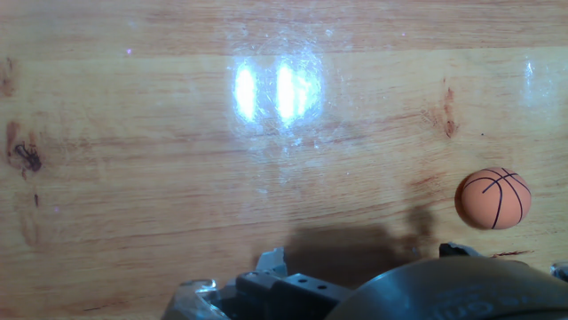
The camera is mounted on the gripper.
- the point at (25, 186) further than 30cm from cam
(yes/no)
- yes
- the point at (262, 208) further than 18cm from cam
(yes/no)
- yes
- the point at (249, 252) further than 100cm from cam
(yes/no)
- no
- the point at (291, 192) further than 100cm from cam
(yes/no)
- no
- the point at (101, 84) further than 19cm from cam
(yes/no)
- yes
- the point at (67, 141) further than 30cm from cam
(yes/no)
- yes
